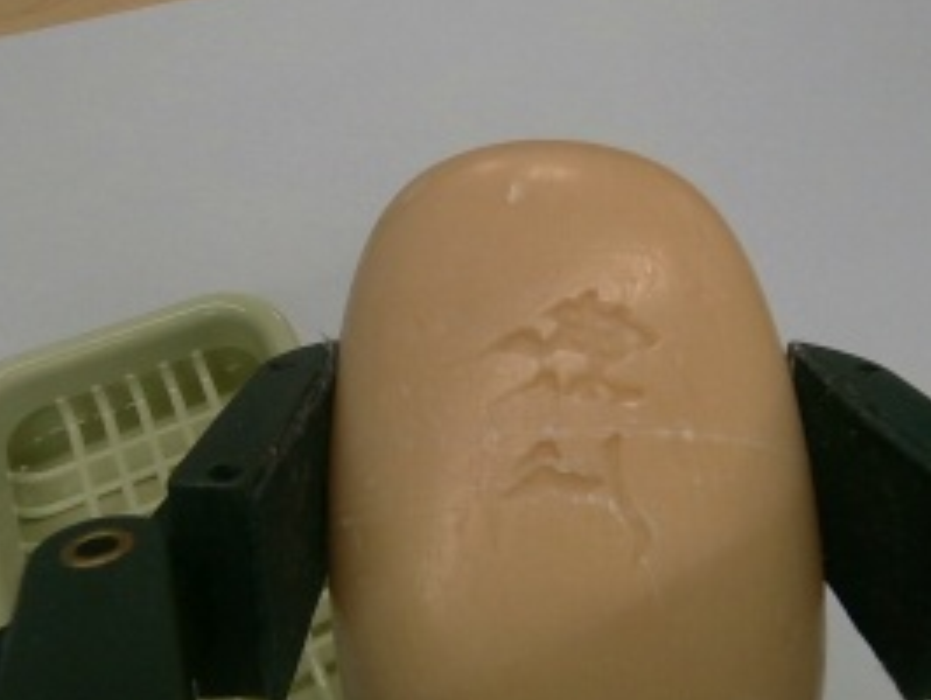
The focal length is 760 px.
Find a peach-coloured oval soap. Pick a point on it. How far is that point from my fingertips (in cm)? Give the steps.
Where the fingertips would meet: pixel (548, 404), depth ≈ 11.4 cm
Peach-coloured oval soap: pixel (572, 519), depth ≈ 7.5 cm
Ahead = object depth - fingertip depth = 7.5 - 11.4 = -3.9 cm
Right of the fingertips ≈ -0.1 cm
Down from the fingertips ≈ 0.9 cm
Total distance = √(ahead² + right² + down²) = √((-3.9)² + (-0.1)² + 0.9²) = 4.0 cm
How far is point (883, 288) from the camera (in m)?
0.266
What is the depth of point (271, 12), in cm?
33.8
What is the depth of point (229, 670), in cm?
7.1
